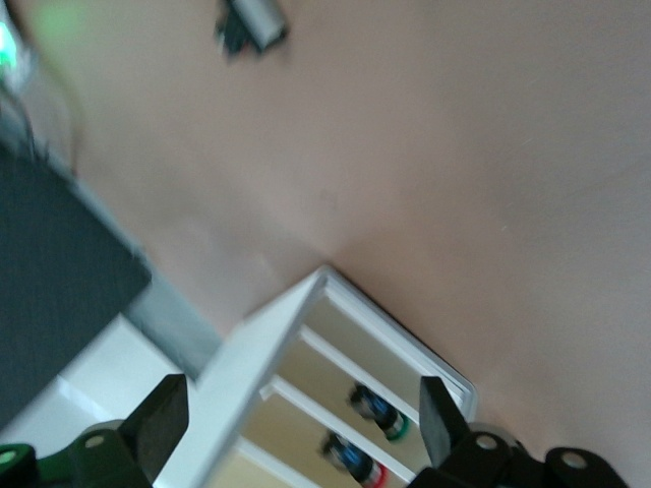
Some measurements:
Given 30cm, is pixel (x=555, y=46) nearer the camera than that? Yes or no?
Yes.
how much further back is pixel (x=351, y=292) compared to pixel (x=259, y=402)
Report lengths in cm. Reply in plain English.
The range offset of pixel (x=351, y=292) beyond pixel (x=259, y=402) is 10.3cm.
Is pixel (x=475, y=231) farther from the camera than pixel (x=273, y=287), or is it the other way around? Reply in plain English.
Seen from the camera, of pixel (x=475, y=231) and pixel (x=273, y=287) the further one is pixel (x=273, y=287).
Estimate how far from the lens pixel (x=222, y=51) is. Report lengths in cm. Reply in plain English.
Pixel (x=222, y=51) lies at roughly 35.1cm from the camera.
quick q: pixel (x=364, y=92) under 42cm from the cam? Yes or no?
Yes.
